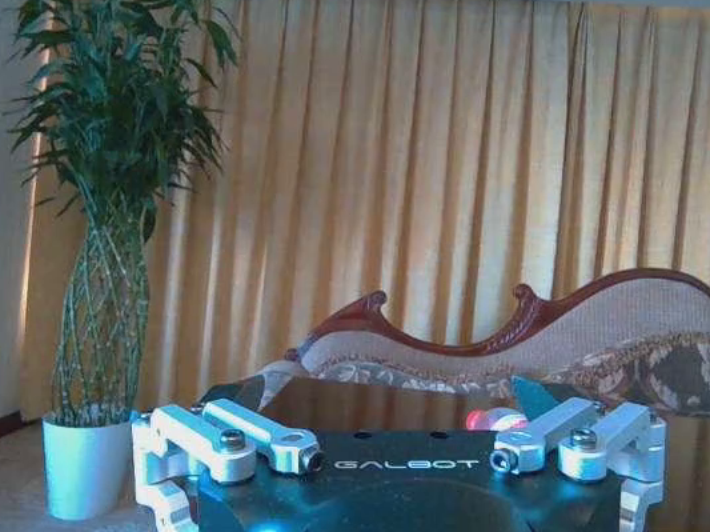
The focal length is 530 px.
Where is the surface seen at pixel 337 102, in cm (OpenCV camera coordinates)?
(-8.4, -81.1, 259.1)

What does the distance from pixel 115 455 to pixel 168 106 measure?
1303 mm

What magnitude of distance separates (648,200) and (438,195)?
1.017m

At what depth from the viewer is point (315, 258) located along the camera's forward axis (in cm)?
260.6

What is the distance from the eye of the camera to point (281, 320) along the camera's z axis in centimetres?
262.2

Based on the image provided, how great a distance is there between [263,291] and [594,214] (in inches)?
65.59

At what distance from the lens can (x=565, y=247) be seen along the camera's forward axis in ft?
8.305

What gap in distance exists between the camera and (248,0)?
8.520 feet

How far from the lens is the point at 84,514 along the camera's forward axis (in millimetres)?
1894

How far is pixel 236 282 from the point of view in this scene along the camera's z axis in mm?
2637

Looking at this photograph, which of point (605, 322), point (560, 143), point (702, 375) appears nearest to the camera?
point (702, 375)

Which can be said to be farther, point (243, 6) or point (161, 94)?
point (243, 6)

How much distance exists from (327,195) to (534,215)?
1.011 metres

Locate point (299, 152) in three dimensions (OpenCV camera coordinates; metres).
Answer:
(-0.276, -0.562, 2.607)

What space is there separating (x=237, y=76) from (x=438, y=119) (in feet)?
3.363

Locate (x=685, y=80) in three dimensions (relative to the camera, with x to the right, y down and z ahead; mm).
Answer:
(1599, -897, 2490)

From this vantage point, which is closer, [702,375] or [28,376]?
[702,375]

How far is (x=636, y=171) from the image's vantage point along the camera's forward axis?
2509mm

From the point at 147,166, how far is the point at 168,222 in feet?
2.406

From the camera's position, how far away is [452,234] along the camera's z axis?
2.546m

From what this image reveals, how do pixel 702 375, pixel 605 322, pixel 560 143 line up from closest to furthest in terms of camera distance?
1. pixel 702 375
2. pixel 605 322
3. pixel 560 143

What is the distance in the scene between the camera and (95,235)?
6.336 feet

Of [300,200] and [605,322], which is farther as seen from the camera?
[300,200]
